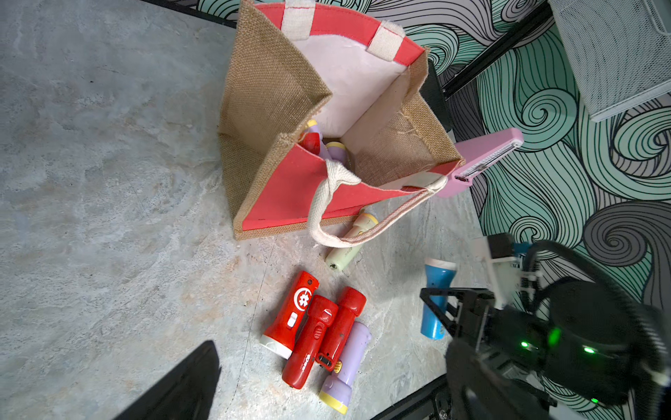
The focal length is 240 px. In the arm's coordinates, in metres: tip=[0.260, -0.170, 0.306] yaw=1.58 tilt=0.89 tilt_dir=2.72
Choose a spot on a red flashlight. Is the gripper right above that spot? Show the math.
Red flashlight: pixel (322, 309)
Where the gripper would land: (239, 311)
Offset right in the picture ≈ 0.117 m
Offset up in the picture ≈ 0.001 m
Picture right, in the arm's axes = (cos(yaw), sin(yaw)) = (cos(1.58), sin(1.58)) = (-0.009, 1.000)
Picture up, in the arm's axes = (-sin(yaw), cos(yaw)) = (-1.000, -0.009)
Move = offset right * picture right + offset up * picture up = 0.117 * (-0.009, 1.000) + 0.001 * (-1.000, -0.009) = (-0.002, 0.117) m
Goal = tip + move = (0.260, -0.170) + (-0.002, 0.117) = (0.258, -0.053) m
Length of the move = sqrt((-0.002)^2 + 0.117^2) = 0.117 m
Lined up (within 0.02 m)? 0.117 >= 0.02, so no
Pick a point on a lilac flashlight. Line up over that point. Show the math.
Lilac flashlight: pixel (336, 388)
Where the gripper would land: (239, 311)
Offset right in the picture ≈ 0.143 m
Offset up in the picture ≈ -0.102 m
Picture right, in the arm's axes = (cos(yaw), sin(yaw)) = (cos(1.58), sin(1.58)) = (-0.009, 1.000)
Picture up, in the arm's axes = (-sin(yaw), cos(yaw)) = (-1.000, -0.009)
Move = offset right * picture right + offset up * picture up = 0.143 * (-0.009, 1.000) + (-0.102) * (-1.000, -0.009) = (0.101, 0.144) m
Goal = tip + move = (0.260, -0.170) + (0.101, 0.144) = (0.361, -0.026) m
Length of the move = sqrt(0.101^2 + 0.144^2) = 0.176 m
Lined up to begin with (within 0.02 m)? 0.176 >= 0.02, so no
